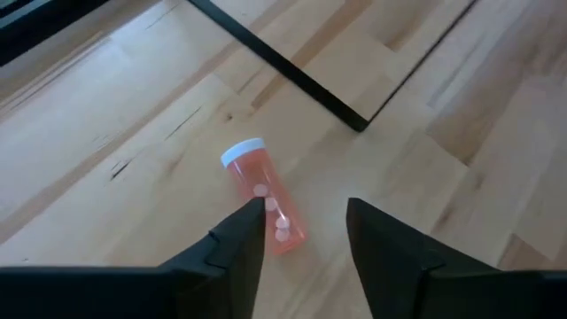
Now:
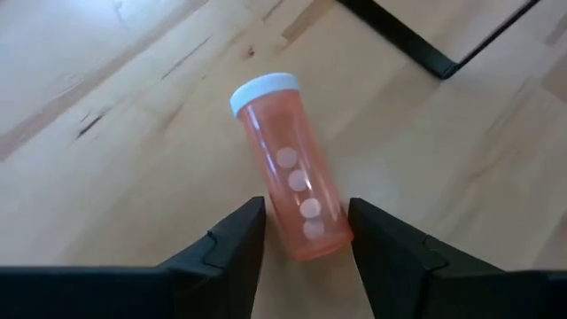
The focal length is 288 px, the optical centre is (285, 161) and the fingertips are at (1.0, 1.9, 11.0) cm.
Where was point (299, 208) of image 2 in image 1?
[272, 221]
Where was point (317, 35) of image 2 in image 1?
[275, 103]
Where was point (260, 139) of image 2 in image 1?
[243, 181]
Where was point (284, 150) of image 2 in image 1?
[258, 185]
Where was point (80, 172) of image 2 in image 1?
[113, 203]
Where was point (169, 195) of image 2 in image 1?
[176, 218]
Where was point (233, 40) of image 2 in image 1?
[217, 108]
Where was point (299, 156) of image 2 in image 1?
[269, 189]
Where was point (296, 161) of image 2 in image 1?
[267, 192]
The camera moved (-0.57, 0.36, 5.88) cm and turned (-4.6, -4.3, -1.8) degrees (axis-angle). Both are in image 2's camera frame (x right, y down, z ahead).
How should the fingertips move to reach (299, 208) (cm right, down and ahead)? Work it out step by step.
In image 1: (272, 221)
Lens distortion: small
With the camera's turn undone = (272, 221) rotated by (4.6, 4.3, 1.8) degrees = (292, 197)
Disparity in y = 197 - 208 = -11 px
Pixels from centre = 197 - 161 = 36 px
Depth = (focal length * move down - pixels from centre * move ahead) / disparity = (288 * 0.36 - 36 * 5.88) / (-11) = (103.68 - 211.68) / (-11) = -108 / (-11) = 9.8 cm
Right of the camera = (x - centre x) * depth / focal length = (299 - 285) * 9.8 / 288 = 0.5 cm
Down from the camera = (y - centre y) * depth / focal length = (208 - 161) * 9.8 / 288 = 1.6 cm
From the fingertips = (right, down, depth) - fingertips = (0.5, 1.6, 9.8) - (1.0, 1.9, 11.0) = (-0.5, -0.3, -1.2) cm
If I closed now, would that point be between the fingertips? yes
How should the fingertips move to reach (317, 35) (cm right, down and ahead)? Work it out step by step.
In image 1: (275, 103)
Lens distortion: small
With the camera's turn undone = (275, 103) rotated by (4.6, 4.3, 1.8) degrees = (299, 79)
Disparity in y = 79 - 35 = 44 px
Pixels from centre = 79 - 161 = -82 px
Depth = (focal length * move down - pixels from centre * move ahead) / disparity = (288 * 0.36 - (-82) * 5.88) / 44 = (103.68 - (-482.16)) / 44 = 585.84 / 44 = 13.3 cm
Right of the camera = (x - centre x) * depth / focal length = (317 - 285) * 13.3 / 288 = 1.5 cm
Down from the camera = (y - centre y) * depth / focal length = (35 - 161) * 13.3 / 288 = -5.8 cm
From the fingertips = (right, down, depth) - fingertips = (1.5, -5.8, 13.3) - (1.0, 1.9, 11.0) = (0.5, -7.7, 2.3) cm
If I closed now, would that point be between the fingertips? no
